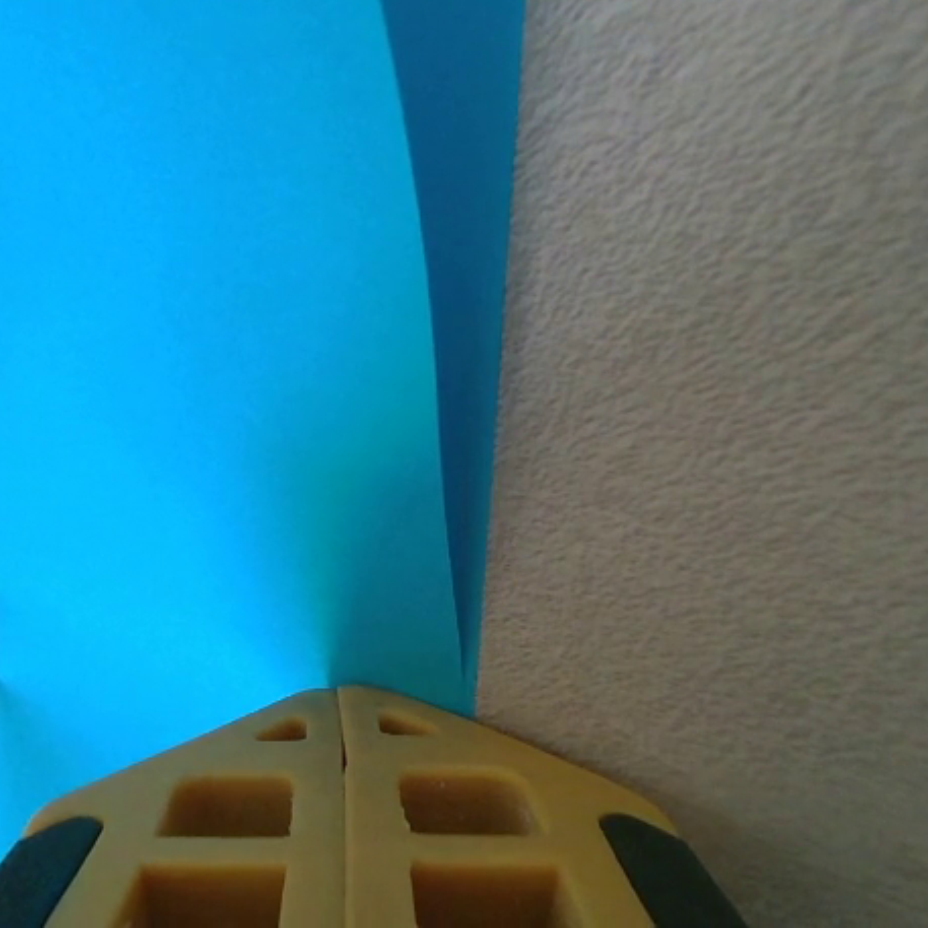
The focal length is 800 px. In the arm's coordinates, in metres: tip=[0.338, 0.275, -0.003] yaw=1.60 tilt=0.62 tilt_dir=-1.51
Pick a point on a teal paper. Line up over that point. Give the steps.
Teal paper: at (141, 185)
Going straight down, the gripper lands at: (356, 724)
Offset right in the picture ~ -0.023 m
Offset up in the picture ~ 0.060 m
Picture right, in the arm's axes = (cos(yaw), sin(yaw)) = (cos(1.60), sin(1.60)) = (-0.029, 1.000)
Picture up, in the arm's axes = (-sin(yaw), cos(yaw)) = (-1.000, -0.029)
Move = offset right * picture right + offset up * picture up = -0.023 * (-0.029, 1.000) + 0.060 * (-1.000, -0.029) = (-0.059, -0.025) m
Goal = tip + move = (0.338, 0.275) + (-0.059, -0.025) = (0.279, 0.250) m
Distance to move = sqrt((-0.059)**2 + (-0.025)**2) = 0.064 m
Lined up already (within 0.02 m)? 0.064 >= 0.02, so no
